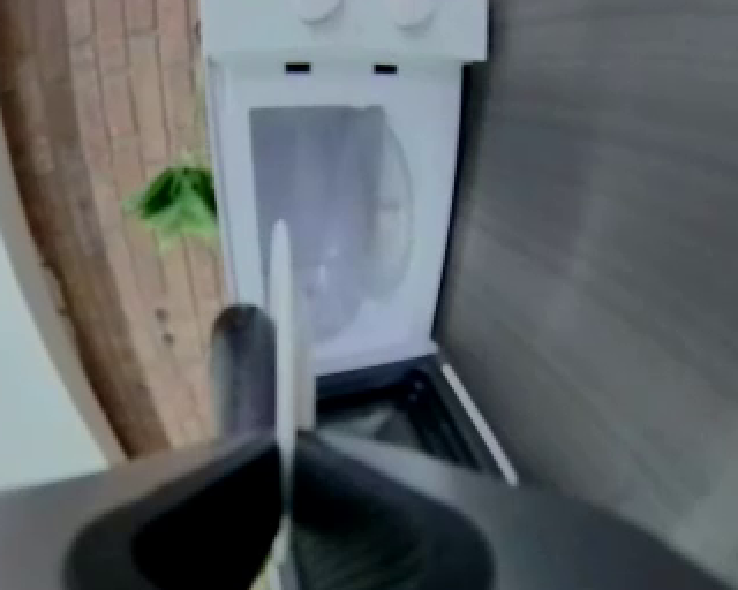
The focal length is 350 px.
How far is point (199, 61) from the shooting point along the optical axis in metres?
0.47

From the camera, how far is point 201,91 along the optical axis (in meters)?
0.49

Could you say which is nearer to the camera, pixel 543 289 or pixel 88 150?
pixel 543 289

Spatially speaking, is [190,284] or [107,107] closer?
[107,107]

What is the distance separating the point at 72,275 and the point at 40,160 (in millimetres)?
250

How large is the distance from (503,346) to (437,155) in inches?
7.63

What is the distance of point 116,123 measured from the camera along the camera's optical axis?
18.20 inches

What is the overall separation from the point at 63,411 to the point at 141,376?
0.681 feet

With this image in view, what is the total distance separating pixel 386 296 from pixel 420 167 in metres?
0.18

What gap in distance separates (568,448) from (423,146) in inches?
11.72

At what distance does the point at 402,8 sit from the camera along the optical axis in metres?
0.22

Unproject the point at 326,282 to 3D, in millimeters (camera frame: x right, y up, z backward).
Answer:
(-67, 20, -554)

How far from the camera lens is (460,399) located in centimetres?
39.6

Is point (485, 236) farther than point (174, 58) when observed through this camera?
No

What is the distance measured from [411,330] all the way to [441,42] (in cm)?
30.7

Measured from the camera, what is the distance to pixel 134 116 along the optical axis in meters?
0.47

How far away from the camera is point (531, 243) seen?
291 millimetres

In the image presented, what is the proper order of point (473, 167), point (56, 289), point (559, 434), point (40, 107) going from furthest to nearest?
point (56, 289) → point (40, 107) → point (473, 167) → point (559, 434)

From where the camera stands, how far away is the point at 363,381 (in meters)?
0.40

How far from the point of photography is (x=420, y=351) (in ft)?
1.43

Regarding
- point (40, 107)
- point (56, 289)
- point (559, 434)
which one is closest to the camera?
point (559, 434)

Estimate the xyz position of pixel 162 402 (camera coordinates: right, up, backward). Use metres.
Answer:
(-0.529, -0.296, -0.794)

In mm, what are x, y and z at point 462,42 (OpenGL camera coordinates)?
(86, 204, -251)
